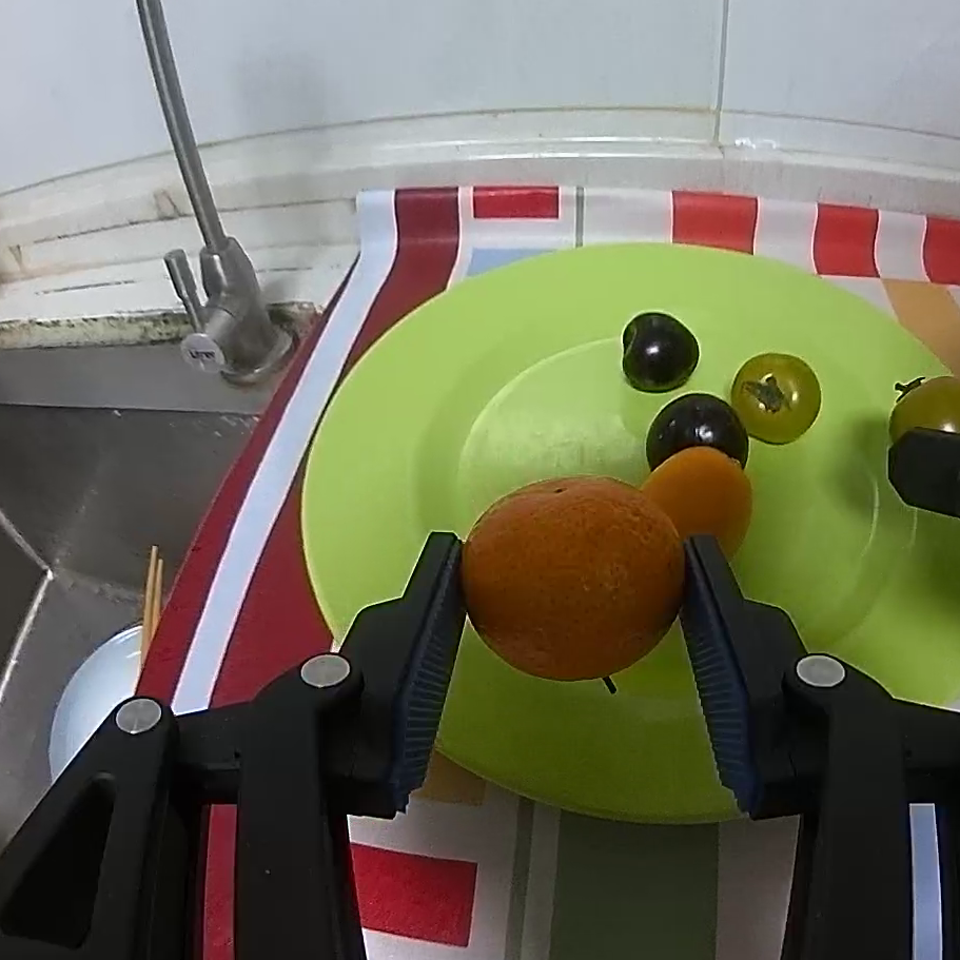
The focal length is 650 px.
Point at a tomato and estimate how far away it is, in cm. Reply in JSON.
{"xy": [775, 394], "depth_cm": 19.4}
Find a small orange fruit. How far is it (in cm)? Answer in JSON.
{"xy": [575, 565], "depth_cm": 9.9}
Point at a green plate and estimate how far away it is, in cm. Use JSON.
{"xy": [493, 389], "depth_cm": 22.7}
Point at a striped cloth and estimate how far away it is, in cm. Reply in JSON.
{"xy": [511, 917], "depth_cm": 10.9}
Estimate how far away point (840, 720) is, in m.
0.065
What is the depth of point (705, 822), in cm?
11.3
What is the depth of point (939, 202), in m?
0.293
